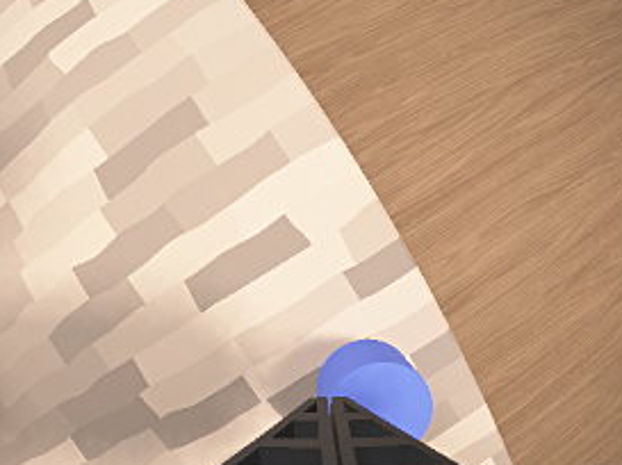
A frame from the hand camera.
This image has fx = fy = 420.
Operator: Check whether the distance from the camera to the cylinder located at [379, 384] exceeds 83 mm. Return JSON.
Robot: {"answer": true}
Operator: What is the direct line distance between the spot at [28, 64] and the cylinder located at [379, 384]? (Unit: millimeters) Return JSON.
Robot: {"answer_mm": 187}
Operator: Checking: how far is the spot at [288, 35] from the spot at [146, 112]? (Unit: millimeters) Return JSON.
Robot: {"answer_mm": 814}
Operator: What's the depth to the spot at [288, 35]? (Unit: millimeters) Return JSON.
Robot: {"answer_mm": 856}
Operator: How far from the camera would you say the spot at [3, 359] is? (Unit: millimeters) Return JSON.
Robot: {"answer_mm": 142}
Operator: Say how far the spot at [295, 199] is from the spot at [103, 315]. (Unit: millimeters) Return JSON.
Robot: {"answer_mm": 86}
